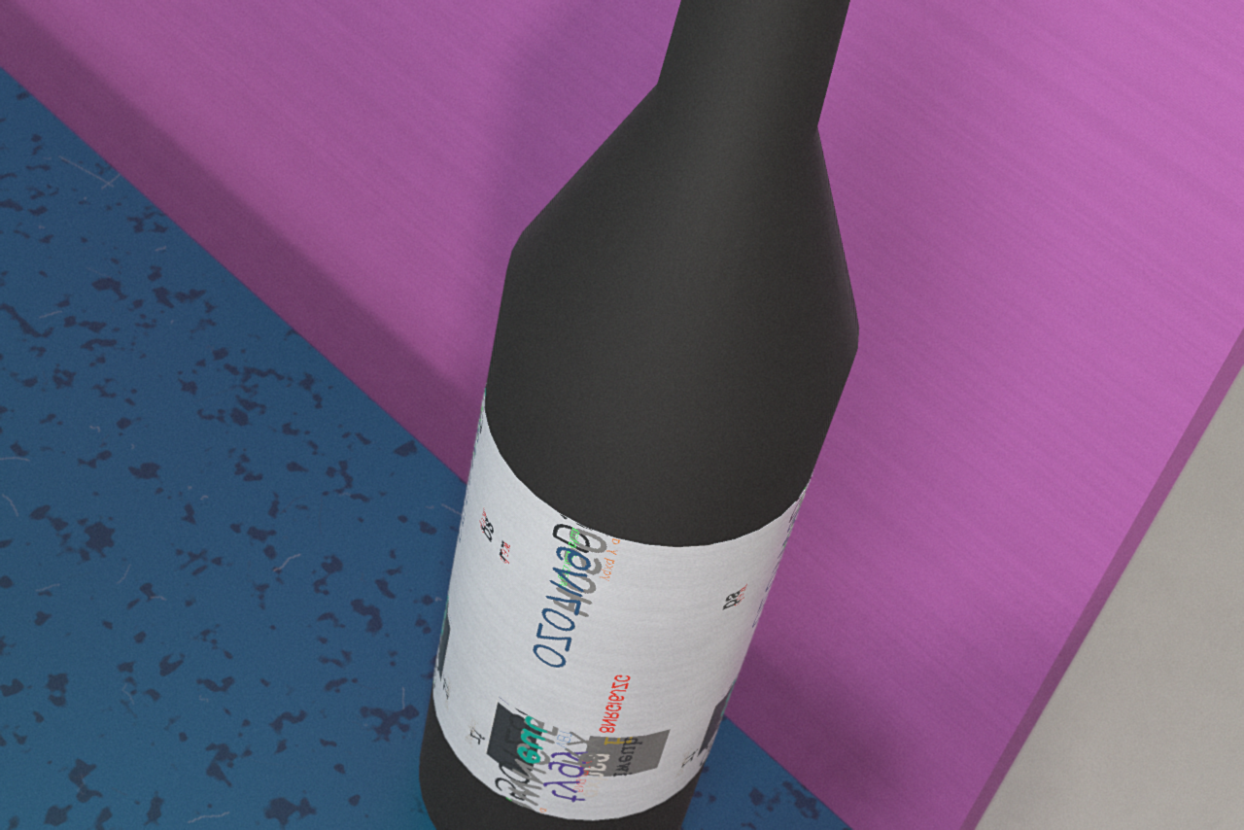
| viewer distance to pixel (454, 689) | 49 centimetres |
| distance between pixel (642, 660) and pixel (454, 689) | 6 centimetres |
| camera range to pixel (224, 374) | 63 centimetres |
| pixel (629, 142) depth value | 38 centimetres |
